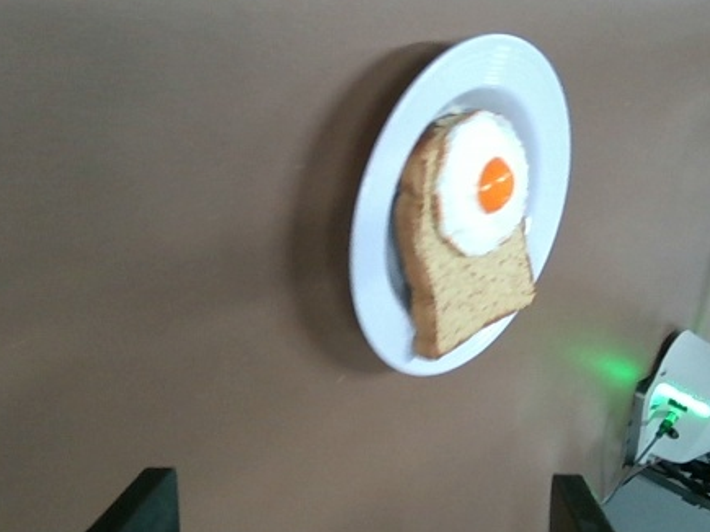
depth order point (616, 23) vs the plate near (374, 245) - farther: point (616, 23)
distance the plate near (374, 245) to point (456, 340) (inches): 4
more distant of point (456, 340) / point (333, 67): point (456, 340)
